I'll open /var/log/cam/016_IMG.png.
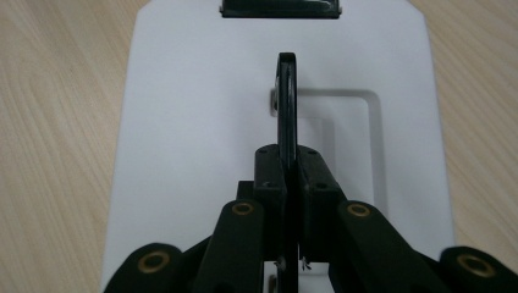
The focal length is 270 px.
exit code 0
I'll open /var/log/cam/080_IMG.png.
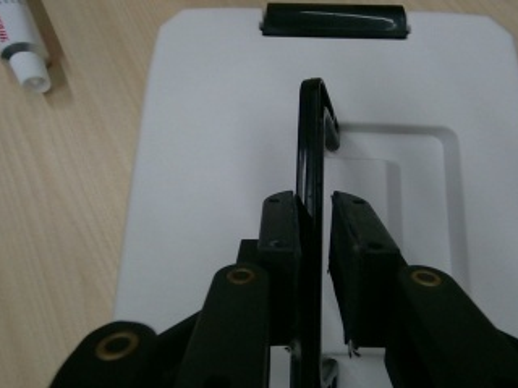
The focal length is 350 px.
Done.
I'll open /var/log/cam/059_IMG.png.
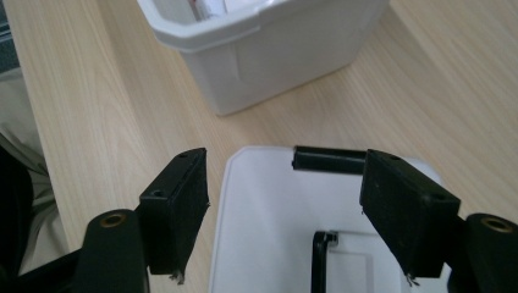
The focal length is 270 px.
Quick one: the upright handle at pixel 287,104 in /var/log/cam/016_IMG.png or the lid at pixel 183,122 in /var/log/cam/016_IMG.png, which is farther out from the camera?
The lid.
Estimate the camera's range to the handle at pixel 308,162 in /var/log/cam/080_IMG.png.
94mm.
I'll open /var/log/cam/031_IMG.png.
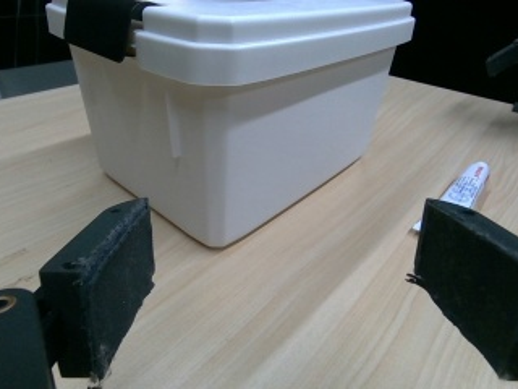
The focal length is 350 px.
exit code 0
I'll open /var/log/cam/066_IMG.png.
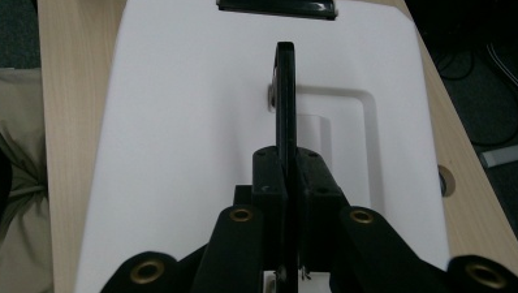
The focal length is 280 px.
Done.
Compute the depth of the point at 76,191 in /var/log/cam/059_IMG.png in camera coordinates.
237mm.
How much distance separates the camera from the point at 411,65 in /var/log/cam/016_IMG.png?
149mm.
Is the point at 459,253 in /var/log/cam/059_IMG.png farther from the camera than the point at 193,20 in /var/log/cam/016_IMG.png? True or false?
False.
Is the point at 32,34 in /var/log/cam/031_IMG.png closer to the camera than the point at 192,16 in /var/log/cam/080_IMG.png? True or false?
False.
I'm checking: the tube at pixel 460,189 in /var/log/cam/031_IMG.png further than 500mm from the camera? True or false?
False.
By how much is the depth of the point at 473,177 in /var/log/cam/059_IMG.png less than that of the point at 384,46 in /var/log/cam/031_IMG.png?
37mm.
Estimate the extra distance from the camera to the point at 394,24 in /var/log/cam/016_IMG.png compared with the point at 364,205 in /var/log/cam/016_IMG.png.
82mm.
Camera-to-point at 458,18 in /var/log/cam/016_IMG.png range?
187mm.
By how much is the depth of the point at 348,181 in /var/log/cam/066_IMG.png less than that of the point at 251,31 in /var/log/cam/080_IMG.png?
23mm.
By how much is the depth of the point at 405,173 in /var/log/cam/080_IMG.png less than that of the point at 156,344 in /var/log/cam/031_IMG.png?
34mm.
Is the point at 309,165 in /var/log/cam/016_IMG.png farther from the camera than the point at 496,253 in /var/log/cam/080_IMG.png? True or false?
False.
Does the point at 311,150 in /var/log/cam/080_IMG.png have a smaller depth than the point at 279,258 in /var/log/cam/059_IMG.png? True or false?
True.
